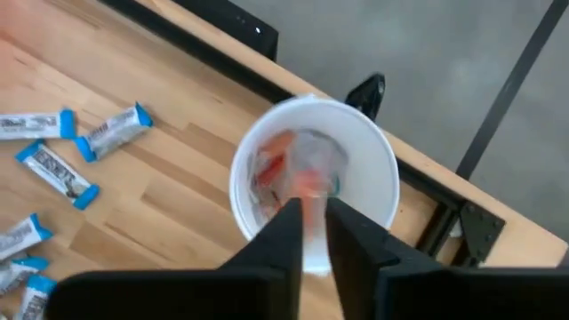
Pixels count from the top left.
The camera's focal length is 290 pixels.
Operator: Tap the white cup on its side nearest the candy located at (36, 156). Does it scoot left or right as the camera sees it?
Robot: Right
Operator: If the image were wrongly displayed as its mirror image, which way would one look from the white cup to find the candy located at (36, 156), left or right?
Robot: Right
